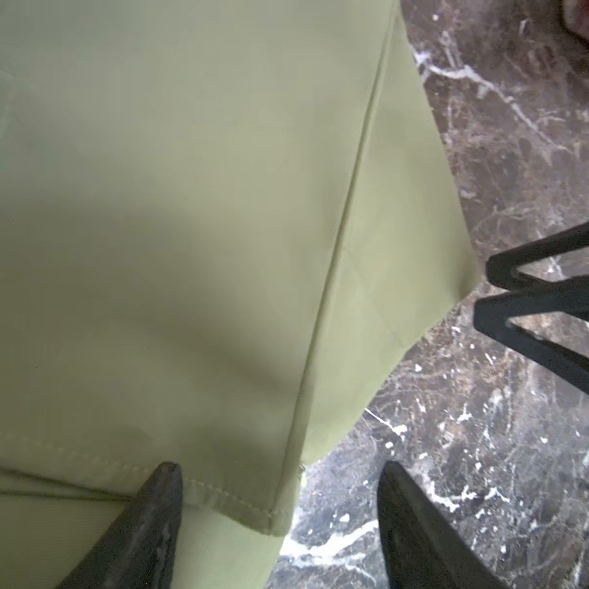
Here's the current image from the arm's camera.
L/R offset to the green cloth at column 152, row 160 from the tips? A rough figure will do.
Close to 4 cm left.
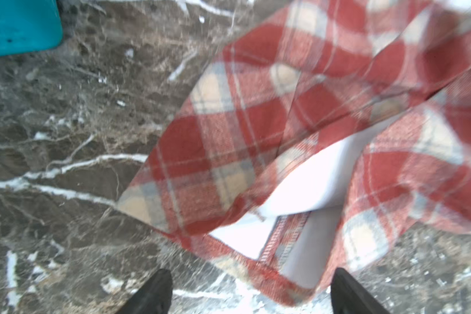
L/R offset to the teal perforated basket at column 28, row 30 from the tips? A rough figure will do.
Close to 17 cm left.
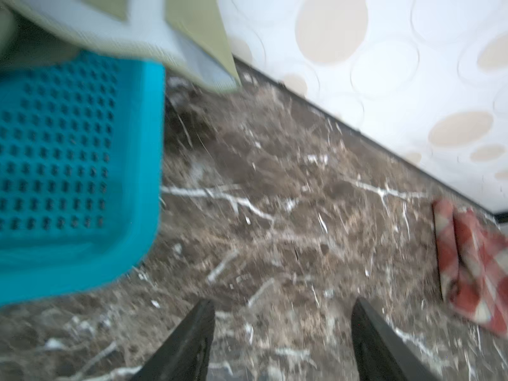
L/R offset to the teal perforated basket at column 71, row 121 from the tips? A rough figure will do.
Close to 20 cm left.
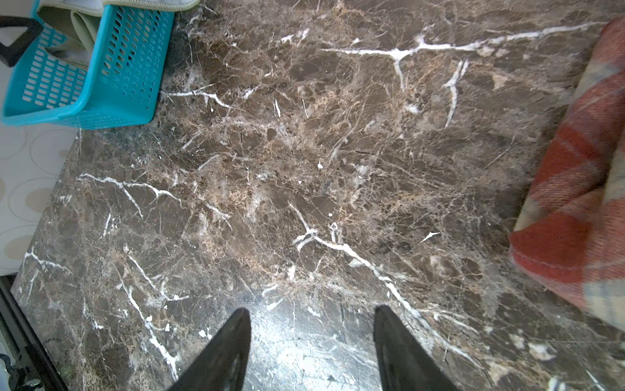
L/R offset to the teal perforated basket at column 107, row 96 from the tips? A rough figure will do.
Close to 29 cm left.
